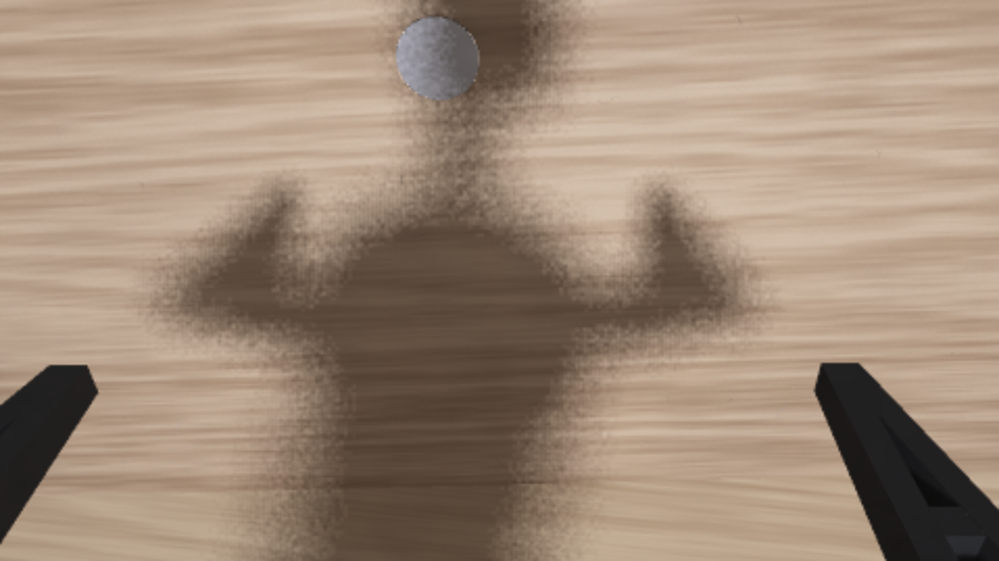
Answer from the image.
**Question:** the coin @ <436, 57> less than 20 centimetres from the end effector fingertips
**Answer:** yes

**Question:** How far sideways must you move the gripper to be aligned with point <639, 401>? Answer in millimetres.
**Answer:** right by 48 millimetres

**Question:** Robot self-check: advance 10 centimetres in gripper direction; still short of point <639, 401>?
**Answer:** yes

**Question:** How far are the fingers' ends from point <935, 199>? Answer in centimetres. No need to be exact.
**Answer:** 19 centimetres

